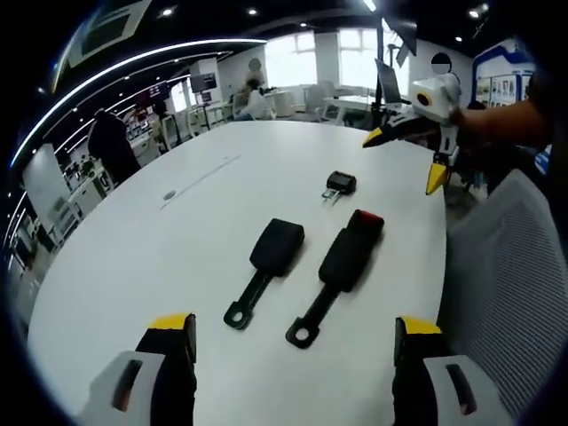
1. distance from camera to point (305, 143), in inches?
Maybe 22.5 inches.
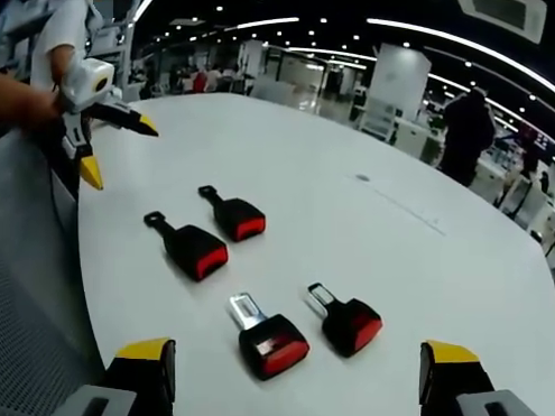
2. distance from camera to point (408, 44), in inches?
Maybe 161.8 inches.
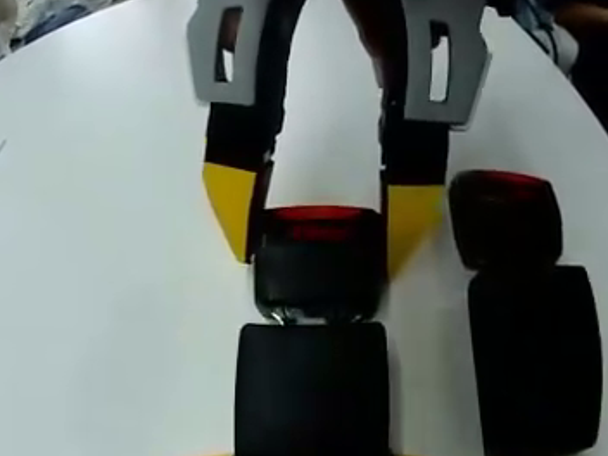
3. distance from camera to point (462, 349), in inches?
Maybe 5.5 inches.
